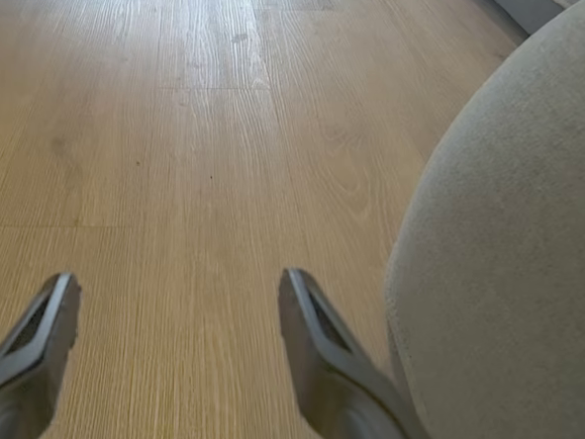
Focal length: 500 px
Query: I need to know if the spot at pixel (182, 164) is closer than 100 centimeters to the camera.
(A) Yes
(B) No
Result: A
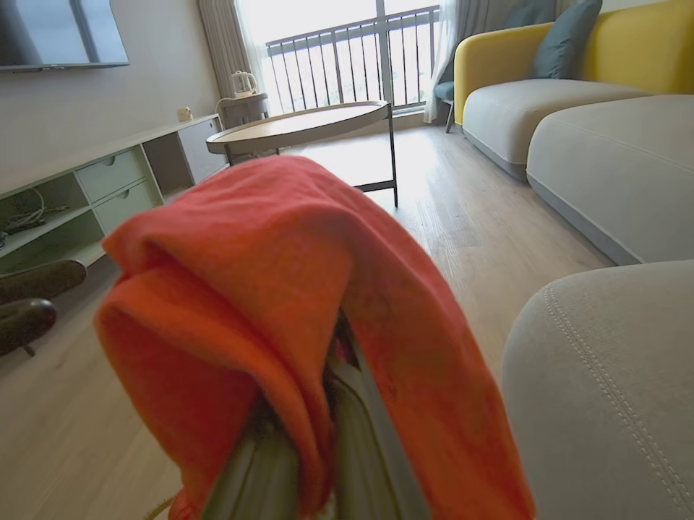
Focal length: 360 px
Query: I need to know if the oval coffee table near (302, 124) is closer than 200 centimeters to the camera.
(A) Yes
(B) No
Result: A
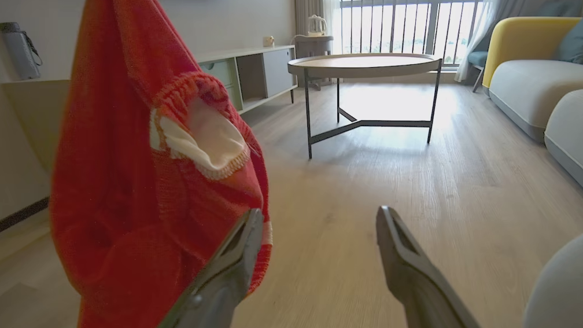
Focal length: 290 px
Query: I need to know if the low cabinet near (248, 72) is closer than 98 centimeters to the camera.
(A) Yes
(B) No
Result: B
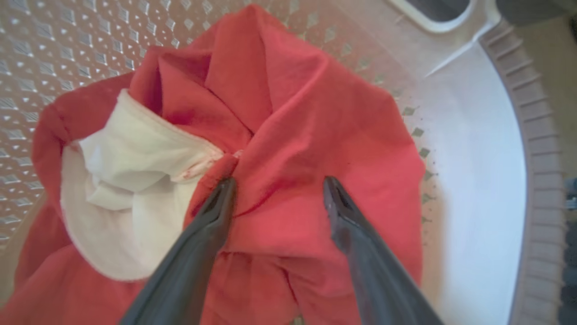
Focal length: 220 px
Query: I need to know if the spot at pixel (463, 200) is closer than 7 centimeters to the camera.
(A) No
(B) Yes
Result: A
